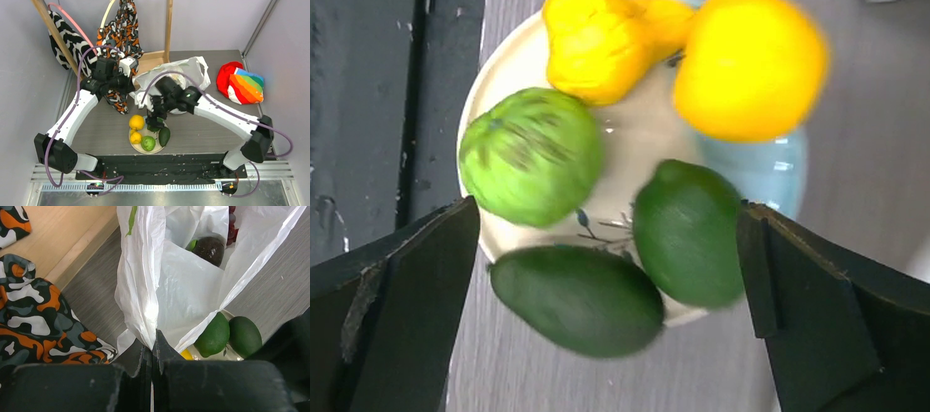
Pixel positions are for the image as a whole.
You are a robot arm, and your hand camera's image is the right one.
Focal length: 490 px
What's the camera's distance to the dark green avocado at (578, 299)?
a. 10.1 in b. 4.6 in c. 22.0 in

a

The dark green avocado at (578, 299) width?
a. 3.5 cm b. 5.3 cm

b

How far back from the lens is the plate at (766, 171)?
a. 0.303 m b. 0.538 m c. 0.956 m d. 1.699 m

a

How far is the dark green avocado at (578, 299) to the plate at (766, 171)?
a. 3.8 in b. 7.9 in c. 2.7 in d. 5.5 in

d

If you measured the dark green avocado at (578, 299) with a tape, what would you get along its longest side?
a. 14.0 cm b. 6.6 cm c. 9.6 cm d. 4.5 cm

c

